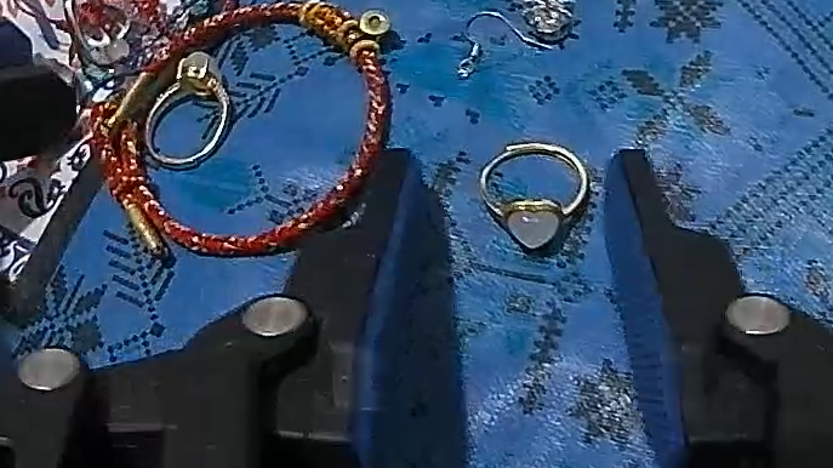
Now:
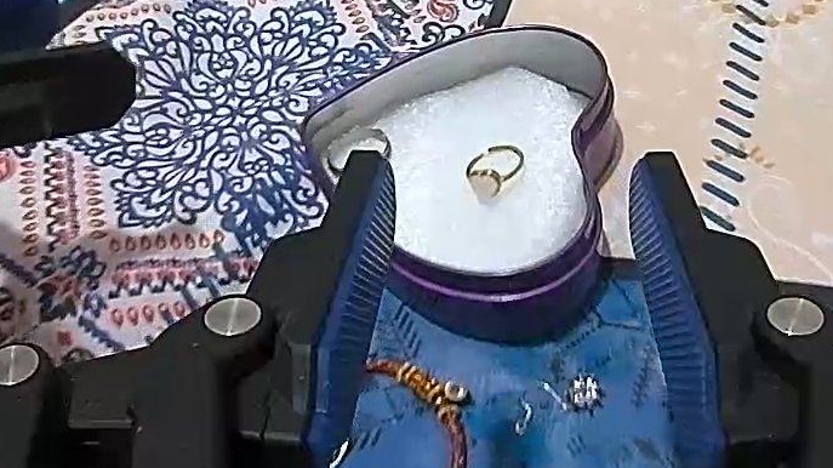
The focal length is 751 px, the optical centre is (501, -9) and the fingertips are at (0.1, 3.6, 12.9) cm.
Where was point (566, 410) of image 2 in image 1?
[527, 44]
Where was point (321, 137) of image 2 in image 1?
out of view
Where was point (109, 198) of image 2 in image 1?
out of view
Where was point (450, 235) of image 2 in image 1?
out of view
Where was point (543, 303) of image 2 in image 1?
out of view
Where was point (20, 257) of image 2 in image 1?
out of view
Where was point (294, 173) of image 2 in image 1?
out of view
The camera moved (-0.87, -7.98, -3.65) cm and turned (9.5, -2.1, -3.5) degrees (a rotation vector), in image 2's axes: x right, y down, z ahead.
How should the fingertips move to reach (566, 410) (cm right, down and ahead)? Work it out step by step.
In image 1: (527, 44)
Lens distortion: too large to triangulate
Depth: about 18.0 cm
Right of the camera: about 1.8 cm
Down from the camera: about 11.4 cm
From the fingertips = (right, down, depth) - fingertips = (1.8, 11.4, 18.0) - (0.1, 3.6, 12.9) = (1.7, 7.8, 5.1) cm
If I closed now, would that point be between the fingertips? no
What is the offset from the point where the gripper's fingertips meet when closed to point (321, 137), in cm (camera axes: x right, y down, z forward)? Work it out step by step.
In image 1: out of view, so can't triangulate
Depth: about 23.4 cm
Right of the camera: about -5.8 cm
Down from the camera: about 4.7 cm
From the fingertips = (right, down, depth) - fingertips = (-5.8, 4.7, 23.4) - (0.1, 3.6, 12.9) = (-5.9, 1.1, 10.5) cm
If I closed now, would that point be between the fingertips? no
